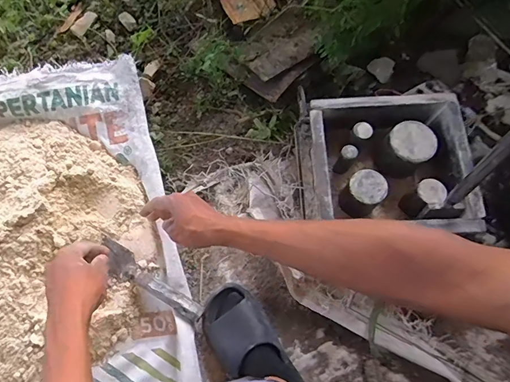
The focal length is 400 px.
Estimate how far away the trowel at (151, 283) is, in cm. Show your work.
Opposite edges: (102, 243), (203, 310)
Real size ~ 21.4 cm
Size in pixels = sqrt((203 - 102)**2 + (310 - 243)**2) = 121 px
Depth = focal length * real size / size in pixels = 400 * 21.4 / 121 = 70.7 cm
